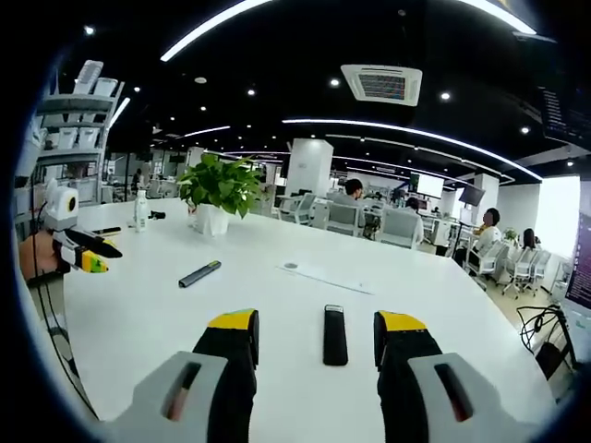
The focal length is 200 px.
Can you tell if the sheet at column 323, row 275 is more than 40 cm away from the camera? (Y/N) -> Y
distance from point column 418, row 184 to the remote at column 334, row 334 in centimeters? Reply in plain English. -> It comes to 336.0 cm.
Tell me how far into the scene point column 388, row 78 sits, measured from the camera. In centimeters, please. Reply in plain English. -> Point column 388, row 78 sits about 172.0 cm away.
how far away is the table at column 443, row 295 from point column 292, row 391
In centimeters, please. Reply in plain English. -> Looks like 51.3 cm.
Find the distance between the potted plant at column 219, row 191 and the sheet at column 323, row 275. In centimeters, please. Reply in plain English. -> Around 45.5 cm, point to point.
Need to know how much deeper point column 396, row 164 is than point column 235, row 193. In centimeters, please. Reply in plain English. -> Point column 396, row 164 is farther by 471.7 cm.
Say the depth of point column 407, row 279. In centimeters, please. Reply in plain English. -> 57.0 cm.
